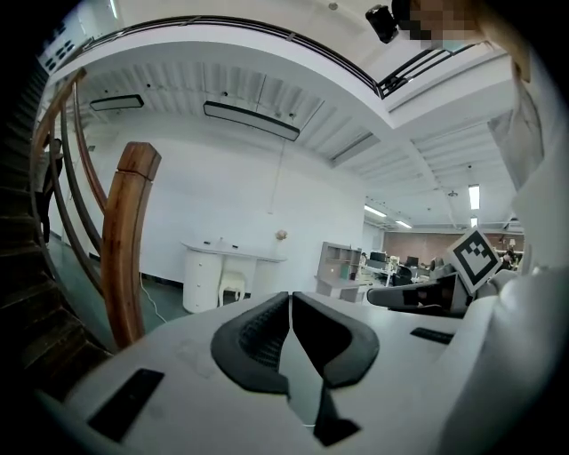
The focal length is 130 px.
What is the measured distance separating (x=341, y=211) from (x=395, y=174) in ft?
4.252

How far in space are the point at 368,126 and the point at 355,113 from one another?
9.00 inches

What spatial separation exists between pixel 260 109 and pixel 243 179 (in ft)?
3.173

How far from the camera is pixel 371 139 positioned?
148.6 cm

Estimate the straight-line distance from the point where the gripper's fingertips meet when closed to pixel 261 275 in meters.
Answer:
1.382

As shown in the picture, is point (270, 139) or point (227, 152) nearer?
point (227, 152)

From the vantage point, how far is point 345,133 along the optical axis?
62.71 inches

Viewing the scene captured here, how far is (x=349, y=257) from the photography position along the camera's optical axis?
2217mm

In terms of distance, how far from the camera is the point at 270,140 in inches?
74.19

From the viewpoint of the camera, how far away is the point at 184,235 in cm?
150.0

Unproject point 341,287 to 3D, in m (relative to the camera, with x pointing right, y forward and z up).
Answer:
(0.789, 1.745, -0.871)

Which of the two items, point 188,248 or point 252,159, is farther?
point 252,159

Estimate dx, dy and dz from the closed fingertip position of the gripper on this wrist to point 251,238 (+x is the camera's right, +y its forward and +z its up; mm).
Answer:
(-489, 1674, -108)

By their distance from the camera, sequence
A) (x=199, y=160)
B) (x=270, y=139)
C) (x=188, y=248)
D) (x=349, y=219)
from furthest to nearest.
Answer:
(x=349, y=219) → (x=270, y=139) → (x=199, y=160) → (x=188, y=248)

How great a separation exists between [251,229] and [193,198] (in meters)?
0.883

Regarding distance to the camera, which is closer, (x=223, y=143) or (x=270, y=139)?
(x=223, y=143)

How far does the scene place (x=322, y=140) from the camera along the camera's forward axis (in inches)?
72.93

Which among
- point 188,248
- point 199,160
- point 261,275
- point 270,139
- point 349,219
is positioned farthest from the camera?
point 349,219

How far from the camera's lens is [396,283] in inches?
61.65

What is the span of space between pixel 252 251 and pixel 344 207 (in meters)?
1.768

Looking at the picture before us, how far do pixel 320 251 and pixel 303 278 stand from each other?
20.44 inches

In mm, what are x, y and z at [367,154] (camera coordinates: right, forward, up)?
(1297, 1807, 1166)

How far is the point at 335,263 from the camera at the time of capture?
7.206 feet

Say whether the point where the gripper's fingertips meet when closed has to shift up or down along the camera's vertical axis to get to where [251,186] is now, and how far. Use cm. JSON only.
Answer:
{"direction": "up", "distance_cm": 61.9}

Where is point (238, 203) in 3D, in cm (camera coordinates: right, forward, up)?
(-64.4, 173.3, 32.0)

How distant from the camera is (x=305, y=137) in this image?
6.065 feet

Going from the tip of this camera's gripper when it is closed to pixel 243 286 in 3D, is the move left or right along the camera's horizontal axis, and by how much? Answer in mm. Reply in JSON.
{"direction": "left", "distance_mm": 482}
